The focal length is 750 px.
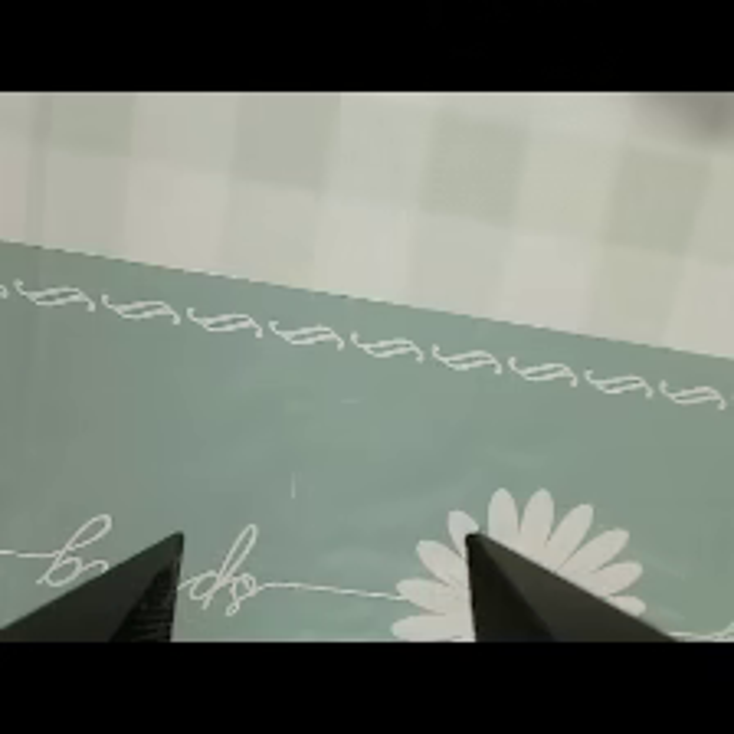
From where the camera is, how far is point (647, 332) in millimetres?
333

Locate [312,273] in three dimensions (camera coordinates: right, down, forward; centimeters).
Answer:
(-0.2, -5.8, 31.9)

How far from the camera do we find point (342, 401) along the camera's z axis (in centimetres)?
33.2

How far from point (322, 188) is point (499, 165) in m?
0.074

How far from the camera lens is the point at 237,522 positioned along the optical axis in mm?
339

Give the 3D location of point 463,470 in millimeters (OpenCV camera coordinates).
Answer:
(66, 28, 341)

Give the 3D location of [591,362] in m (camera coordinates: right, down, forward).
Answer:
(0.121, -0.021, 0.334)

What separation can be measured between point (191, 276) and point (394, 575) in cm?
16.3

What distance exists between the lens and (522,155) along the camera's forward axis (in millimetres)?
313

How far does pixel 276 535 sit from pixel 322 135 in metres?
0.174

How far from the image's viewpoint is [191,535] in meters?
0.339

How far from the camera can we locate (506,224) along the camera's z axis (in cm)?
31.9

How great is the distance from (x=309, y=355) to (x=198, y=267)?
6.0 centimetres

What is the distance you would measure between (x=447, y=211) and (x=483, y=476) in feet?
0.390

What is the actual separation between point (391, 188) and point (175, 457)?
5.83 inches

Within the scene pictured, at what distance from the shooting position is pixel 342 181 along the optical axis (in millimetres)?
311

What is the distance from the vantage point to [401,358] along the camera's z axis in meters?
0.329

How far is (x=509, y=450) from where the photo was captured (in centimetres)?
34.1
